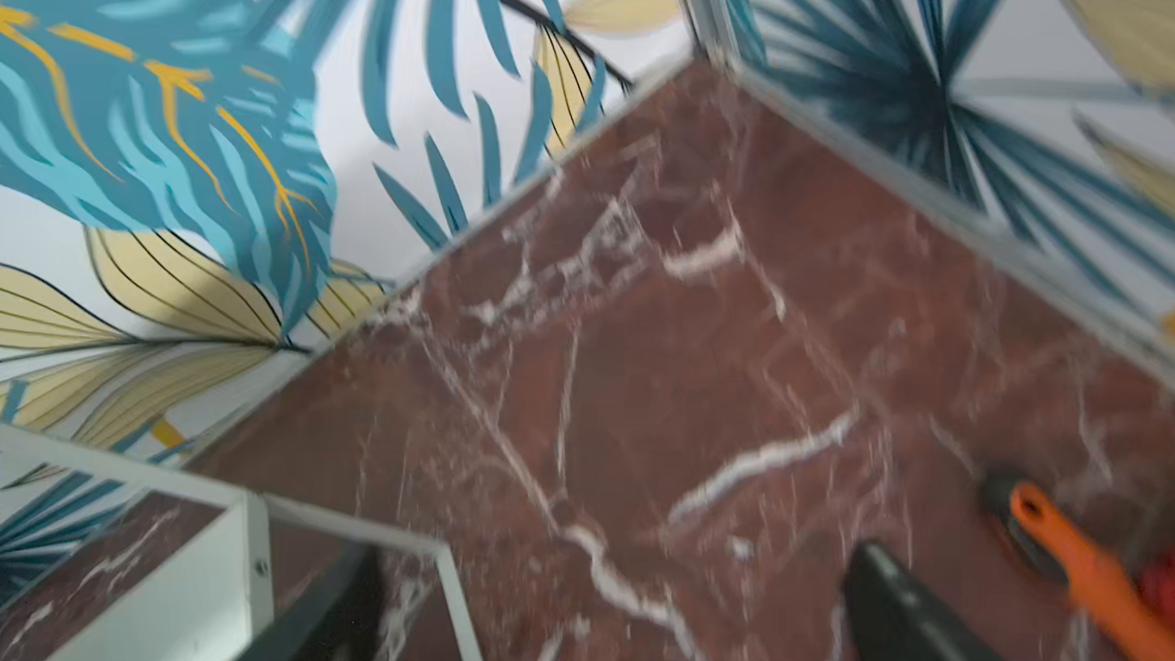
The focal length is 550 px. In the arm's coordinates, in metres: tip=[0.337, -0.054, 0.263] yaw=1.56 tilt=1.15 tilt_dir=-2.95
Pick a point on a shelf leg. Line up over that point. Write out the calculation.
Shelf leg: at (470, 635)
Where the gripper would land: (812, 656)
Error right in the picture ≈ -0.210 m
Error up in the picture ≈ 0.013 m
Picture right, in the arm's axes = (cos(yaw), sin(yaw)) = (cos(1.56), sin(1.56)) = (0.011, 1.000)
Picture up, in the arm's axes = (-sin(yaw), cos(yaw)) = (-1.000, 0.011)
Move = error right × picture right + error up × picture up = -0.210 × (0.011, 1.000) + 0.013 × (-1.000, 0.011) = (-0.015, -0.210) m
Goal = tip + move = (0.337, -0.054) + (-0.015, -0.210) = (0.322, -0.264) m
Length of the move = √((-0.015)² + (-0.210)²) = 0.211 m
Lined up already (within 0.02 m)? 0.211 ≥ 0.02, so no
